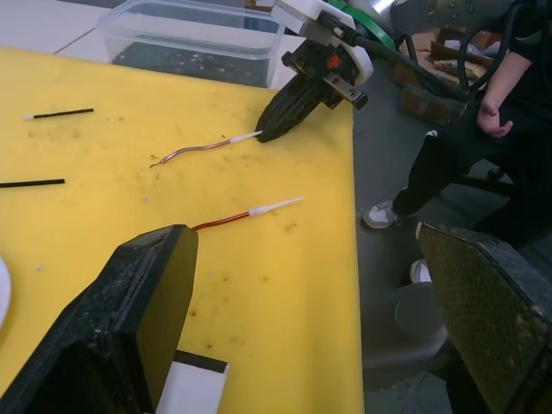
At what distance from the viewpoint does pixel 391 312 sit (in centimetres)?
37.1

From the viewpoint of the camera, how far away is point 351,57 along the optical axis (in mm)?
277

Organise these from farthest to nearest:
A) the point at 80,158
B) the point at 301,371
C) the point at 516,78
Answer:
the point at 516,78, the point at 80,158, the point at 301,371

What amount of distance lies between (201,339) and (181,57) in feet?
1.042

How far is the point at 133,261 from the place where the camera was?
71 millimetres

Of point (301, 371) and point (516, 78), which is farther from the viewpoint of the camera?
point (516, 78)

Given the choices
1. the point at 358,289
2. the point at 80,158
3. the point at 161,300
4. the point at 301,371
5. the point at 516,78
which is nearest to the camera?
the point at 161,300

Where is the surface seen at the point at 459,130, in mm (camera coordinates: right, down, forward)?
(534, -219, 988)

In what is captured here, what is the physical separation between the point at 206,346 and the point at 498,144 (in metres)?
1.077

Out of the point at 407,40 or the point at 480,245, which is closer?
the point at 480,245

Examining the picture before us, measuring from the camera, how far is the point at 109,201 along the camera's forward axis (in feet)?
0.790

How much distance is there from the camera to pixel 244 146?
0.303 metres

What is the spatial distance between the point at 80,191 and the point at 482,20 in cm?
35.2

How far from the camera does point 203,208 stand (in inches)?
9.62

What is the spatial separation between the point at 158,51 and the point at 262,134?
179mm

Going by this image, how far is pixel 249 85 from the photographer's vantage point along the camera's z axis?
39.2 centimetres

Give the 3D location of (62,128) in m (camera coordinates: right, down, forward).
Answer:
(-0.189, -0.068, 0.298)

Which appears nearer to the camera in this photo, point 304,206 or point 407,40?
point 304,206

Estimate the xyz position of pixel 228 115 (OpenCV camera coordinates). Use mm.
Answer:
(-48, -90, 338)

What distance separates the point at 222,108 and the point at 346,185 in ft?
0.508

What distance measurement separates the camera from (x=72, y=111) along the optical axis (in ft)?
1.033

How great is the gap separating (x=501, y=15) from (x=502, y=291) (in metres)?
0.313

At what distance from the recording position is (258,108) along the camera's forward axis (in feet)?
1.149
